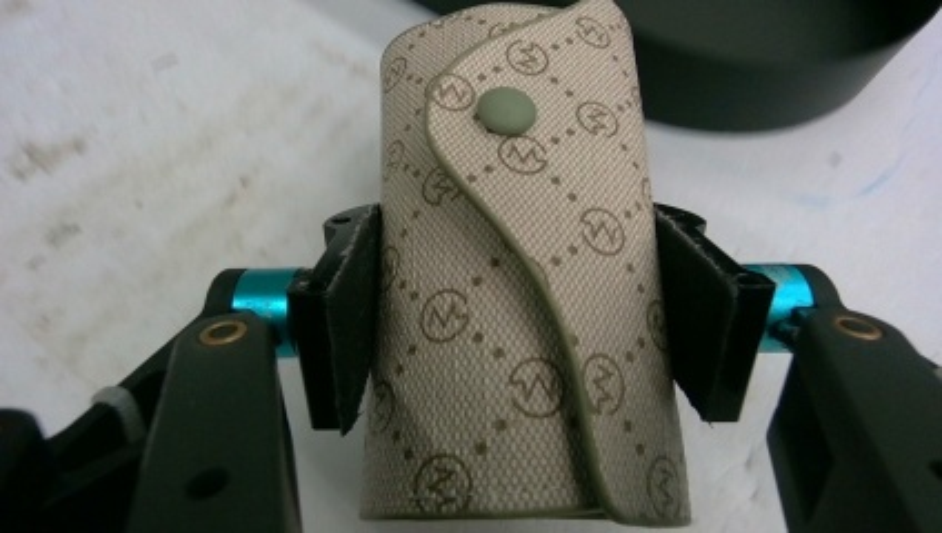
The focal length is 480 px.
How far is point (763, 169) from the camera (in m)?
0.152
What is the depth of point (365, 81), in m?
0.163
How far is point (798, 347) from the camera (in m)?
0.070
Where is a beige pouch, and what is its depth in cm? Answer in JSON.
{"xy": [525, 427], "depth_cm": 7.3}
